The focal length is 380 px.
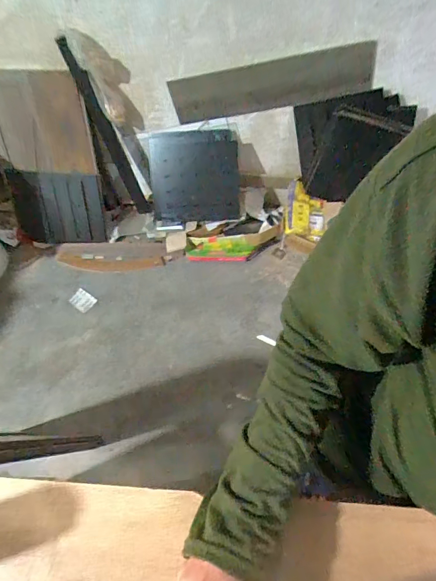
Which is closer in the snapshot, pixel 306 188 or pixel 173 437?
pixel 173 437

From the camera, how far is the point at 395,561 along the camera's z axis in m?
0.36

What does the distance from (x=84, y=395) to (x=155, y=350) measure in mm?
295

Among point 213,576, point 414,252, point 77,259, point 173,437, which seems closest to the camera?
point 414,252

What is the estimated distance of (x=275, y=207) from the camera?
1.67 metres

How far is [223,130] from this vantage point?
1.48 m

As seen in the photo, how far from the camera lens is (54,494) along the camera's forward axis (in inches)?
15.75

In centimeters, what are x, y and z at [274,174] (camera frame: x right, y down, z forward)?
(23.9, -49.1, 159.1)

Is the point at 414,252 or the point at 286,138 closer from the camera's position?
the point at 414,252

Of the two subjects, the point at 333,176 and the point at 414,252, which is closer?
the point at 414,252

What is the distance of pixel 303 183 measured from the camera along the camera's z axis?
1.53 meters

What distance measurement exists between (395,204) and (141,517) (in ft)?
1.25

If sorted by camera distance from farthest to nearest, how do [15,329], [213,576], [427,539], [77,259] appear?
[77,259]
[15,329]
[427,539]
[213,576]

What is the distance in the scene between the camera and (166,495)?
39.8 centimetres

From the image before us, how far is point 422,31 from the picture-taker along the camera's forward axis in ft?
3.85

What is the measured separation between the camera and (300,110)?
4.785 feet

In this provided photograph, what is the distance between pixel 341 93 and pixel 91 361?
1.35 meters

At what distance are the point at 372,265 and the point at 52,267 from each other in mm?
1554

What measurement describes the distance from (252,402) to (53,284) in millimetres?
918

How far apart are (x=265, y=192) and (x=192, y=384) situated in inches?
33.61

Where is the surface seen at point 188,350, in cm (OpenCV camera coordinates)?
(-11.3, 23.3, 146.7)

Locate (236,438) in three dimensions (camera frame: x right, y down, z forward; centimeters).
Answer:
(6.4, 50.8, 128.8)

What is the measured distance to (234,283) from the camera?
1.58 meters
